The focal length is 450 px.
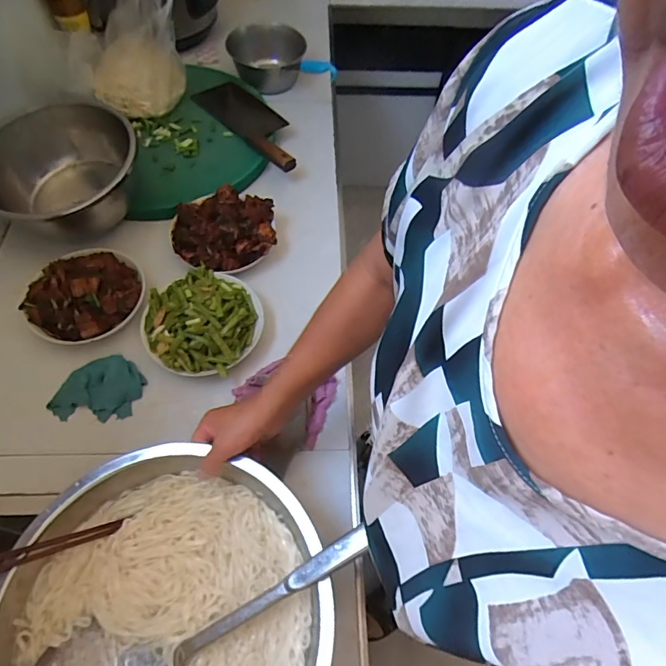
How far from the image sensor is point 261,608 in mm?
447

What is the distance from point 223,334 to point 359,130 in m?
1.181

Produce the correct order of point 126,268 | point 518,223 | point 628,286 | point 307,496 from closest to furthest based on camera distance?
point 628,286 < point 518,223 < point 307,496 < point 126,268

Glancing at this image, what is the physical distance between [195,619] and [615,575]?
0.436m

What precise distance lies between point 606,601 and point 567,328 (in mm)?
112

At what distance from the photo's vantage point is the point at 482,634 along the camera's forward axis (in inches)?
9.74

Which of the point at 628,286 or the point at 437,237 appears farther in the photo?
the point at 437,237

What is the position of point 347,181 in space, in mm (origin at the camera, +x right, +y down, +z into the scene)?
(55, -590, 1757)

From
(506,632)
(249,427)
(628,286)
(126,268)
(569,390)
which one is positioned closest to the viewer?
(628,286)

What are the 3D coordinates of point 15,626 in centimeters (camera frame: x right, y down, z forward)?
(-32.7, 30.2, 46.2)

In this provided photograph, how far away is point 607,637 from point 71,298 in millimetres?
703

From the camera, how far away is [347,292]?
474mm

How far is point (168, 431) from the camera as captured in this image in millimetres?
635

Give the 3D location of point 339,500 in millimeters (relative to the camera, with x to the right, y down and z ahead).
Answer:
(8, 231, 621)

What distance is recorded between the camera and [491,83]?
228 millimetres

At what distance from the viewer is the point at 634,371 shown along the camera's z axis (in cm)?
16.1

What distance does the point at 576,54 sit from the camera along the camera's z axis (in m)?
0.203

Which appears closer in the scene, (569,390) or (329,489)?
(569,390)

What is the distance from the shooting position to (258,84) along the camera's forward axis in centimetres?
99.0

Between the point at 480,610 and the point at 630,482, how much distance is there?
5.37 inches

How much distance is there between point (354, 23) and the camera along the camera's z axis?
1.266m

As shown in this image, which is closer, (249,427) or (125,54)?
(249,427)

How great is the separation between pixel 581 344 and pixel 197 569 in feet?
1.549
